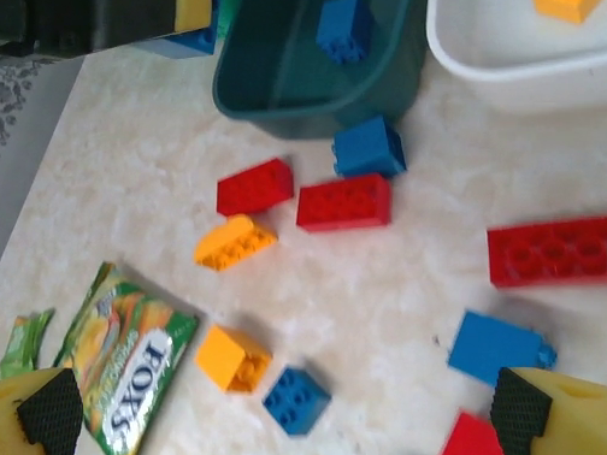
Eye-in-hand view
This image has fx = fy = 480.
Which way should the gripper move sideways to back away from the long red lego at (583, 250), left or right, from the camera's view?
Answer:
left
If this image were rotated 180 degrees, on which side of the blue brick at (490, 343) would the long red lego at (583, 250) be, left or right?
Answer:
left
